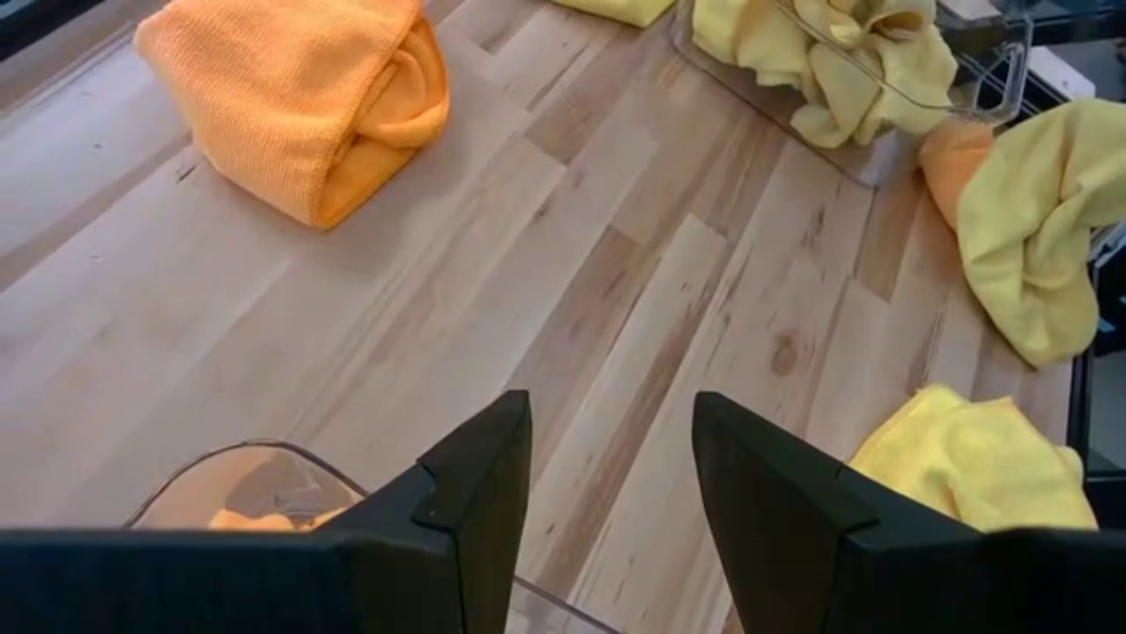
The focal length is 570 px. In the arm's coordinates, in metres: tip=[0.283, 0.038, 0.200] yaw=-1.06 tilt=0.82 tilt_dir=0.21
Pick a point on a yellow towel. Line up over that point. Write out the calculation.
Yellow towel: pixel (959, 455)
Spot straight below the gripper: (465, 519)
Offset right in the image: about 0.301 m
Offset up in the image: about 0.042 m
Image right, in the arm's axes = (cos(yaw), sin(yaw)) = (cos(-1.06), sin(-1.06)) = (0.489, -0.872)
Image up, in the arm's axes = (-sin(yaw), cos(yaw)) = (0.872, 0.489)
Move = offset right * image right + offset up * image up = 0.301 * (0.489, -0.872) + 0.042 * (0.872, 0.489) = (0.184, -0.242) m
Target = tip + move = (0.283, 0.038) + (0.184, -0.242) = (0.467, -0.204) m
Distance to move = sqrt(0.184^2 + (-0.242)^2) = 0.304 m
Lined up before the move (within 0.02 m)? 0.304 >= 0.02, so no
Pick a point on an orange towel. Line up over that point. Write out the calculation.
Orange towel: pixel (303, 80)
Spot straight below the gripper: (465, 519)
Offset right in the image: about -0.111 m
Offset up in the image: about 0.215 m
Image right, in the arm's axes = (cos(yaw), sin(yaw)) = (cos(-1.06), sin(-1.06)) = (0.489, -0.872)
Image up, in the arm's axes = (-sin(yaw), cos(yaw)) = (0.872, 0.489)
Move = offset right * image right + offset up * image up = -0.111 * (0.489, -0.872) + 0.215 * (0.872, 0.489) = (0.133, 0.202) m
Target = tip + move = (0.283, 0.038) + (0.133, 0.202) = (0.416, 0.240) m
Distance to move = sqrt(0.133^2 + 0.202^2) = 0.242 m
Lined up before the move (within 0.02 m)? 0.242 >= 0.02, so no
